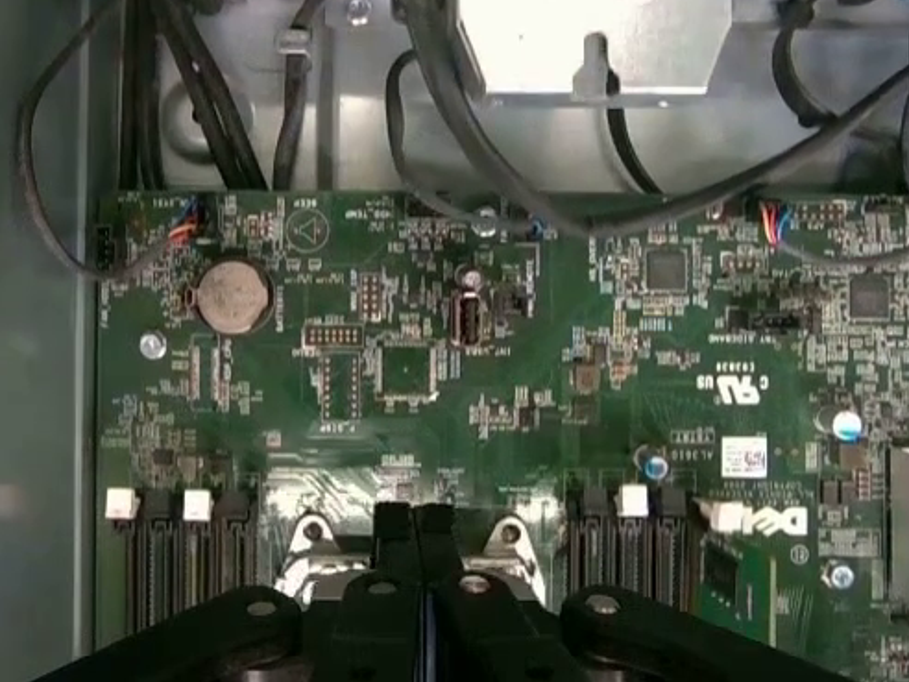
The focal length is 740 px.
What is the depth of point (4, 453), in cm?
16.4
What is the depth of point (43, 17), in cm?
18.0
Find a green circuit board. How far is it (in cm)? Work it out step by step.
Position in the image: (427, 357)
Opposite edges: (97, 413), (887, 450)
Size in pixels = sqrt((887 - 97)^2 + (450 - 413)^2) = 791 px
Real size ≈ 22.5 cm
Distance = focal length * real size / size in pixels = 740 * 22.5 / 791 = 21.0 cm
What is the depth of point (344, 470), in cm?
20.8
